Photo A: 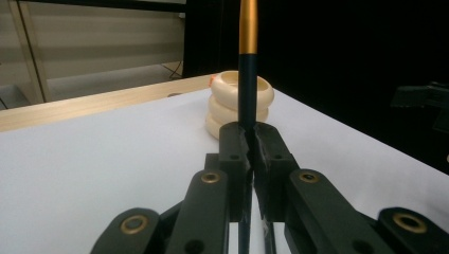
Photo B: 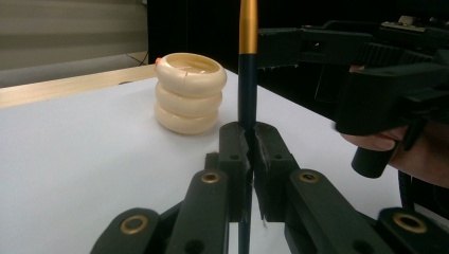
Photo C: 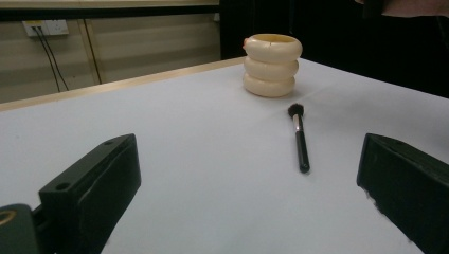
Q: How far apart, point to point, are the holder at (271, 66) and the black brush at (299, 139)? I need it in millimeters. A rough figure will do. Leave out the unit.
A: 156
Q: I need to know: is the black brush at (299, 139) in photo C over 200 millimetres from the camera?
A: yes
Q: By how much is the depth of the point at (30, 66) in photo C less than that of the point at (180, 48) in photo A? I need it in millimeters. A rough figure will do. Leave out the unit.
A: 703
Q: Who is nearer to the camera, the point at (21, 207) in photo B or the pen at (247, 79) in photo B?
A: pen at (247, 79) in photo B
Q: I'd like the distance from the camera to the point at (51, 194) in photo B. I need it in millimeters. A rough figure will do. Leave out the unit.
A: 226
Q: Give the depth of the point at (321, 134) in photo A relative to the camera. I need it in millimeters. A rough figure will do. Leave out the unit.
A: 476
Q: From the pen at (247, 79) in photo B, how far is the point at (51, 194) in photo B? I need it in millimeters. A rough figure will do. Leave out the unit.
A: 244
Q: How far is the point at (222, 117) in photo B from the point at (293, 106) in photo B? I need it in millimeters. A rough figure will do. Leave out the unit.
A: 193
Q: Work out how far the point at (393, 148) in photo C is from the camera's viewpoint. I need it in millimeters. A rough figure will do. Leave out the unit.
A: 76
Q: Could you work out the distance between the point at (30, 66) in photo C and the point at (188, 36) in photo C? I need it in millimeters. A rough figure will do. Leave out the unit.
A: 994
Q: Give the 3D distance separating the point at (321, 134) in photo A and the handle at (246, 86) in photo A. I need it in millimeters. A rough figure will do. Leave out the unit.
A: 437
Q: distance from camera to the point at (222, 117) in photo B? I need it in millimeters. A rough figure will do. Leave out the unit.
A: 420
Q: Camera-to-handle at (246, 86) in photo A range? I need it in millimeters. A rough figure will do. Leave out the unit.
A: 85
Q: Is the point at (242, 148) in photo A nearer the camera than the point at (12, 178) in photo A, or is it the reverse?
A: point at (242, 148) in photo A
